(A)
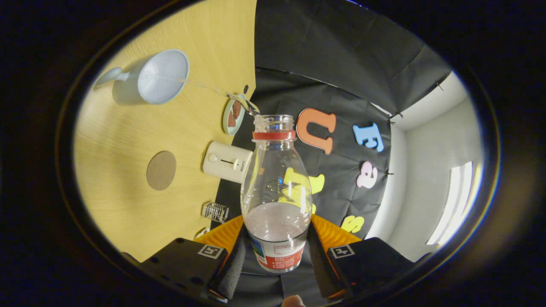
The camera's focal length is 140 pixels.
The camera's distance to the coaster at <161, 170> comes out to 216 mm.
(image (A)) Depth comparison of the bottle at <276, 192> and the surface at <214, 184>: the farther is the surface at <214, 184>.
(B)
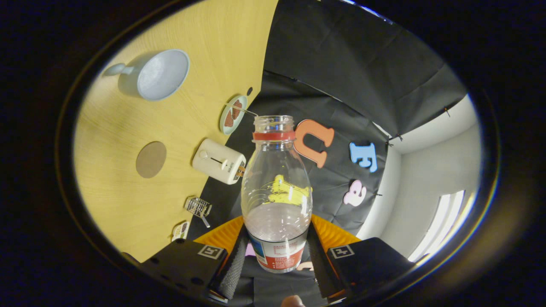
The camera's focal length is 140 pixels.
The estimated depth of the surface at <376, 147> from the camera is 1131 mm.
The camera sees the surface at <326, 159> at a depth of 961 mm.
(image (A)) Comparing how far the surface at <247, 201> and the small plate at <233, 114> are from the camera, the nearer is the surface at <247, 201>.
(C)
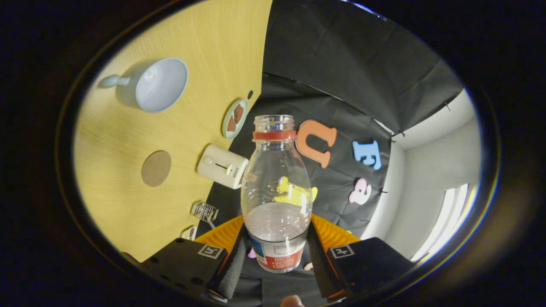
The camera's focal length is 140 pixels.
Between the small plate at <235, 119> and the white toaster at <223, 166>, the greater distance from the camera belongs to the small plate.
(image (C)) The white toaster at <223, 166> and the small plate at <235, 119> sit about 244 mm from each other.
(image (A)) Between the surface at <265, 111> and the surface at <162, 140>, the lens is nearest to the surface at <162, 140>.
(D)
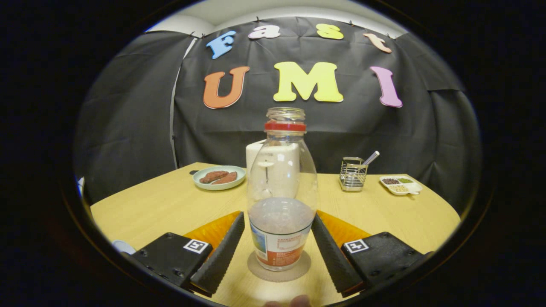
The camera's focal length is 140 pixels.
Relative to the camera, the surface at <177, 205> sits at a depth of 305 mm.
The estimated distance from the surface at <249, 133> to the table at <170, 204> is 518 mm.
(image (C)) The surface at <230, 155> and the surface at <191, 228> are 421 mm apart.
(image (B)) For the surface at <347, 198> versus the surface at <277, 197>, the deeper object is the surface at <347, 198>.
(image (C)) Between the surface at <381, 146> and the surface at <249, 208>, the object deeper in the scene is the surface at <381, 146>.
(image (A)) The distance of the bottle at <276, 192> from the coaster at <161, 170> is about 270 mm.
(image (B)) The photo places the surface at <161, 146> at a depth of 236 mm.
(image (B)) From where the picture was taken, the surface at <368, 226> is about 1137 mm away.
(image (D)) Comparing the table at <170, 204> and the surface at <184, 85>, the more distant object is the surface at <184, 85>.
